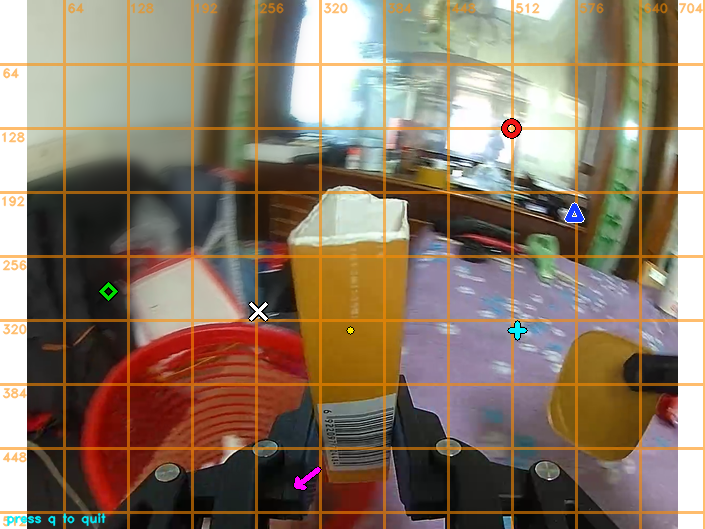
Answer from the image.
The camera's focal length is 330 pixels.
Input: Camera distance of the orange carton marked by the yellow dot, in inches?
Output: 2.8
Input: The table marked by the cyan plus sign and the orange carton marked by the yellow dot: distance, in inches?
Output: 16.1
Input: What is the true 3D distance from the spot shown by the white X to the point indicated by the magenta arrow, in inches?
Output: 33.3
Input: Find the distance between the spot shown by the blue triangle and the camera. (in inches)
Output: 35.0
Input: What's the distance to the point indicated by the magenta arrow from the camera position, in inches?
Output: 2.5
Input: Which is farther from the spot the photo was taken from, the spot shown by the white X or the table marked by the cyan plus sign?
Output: spot shown by the white X
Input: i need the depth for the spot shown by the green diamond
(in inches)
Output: 22.2
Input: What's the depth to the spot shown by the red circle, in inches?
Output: 38.3
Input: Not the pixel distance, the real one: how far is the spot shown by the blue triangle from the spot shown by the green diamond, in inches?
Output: 52.1
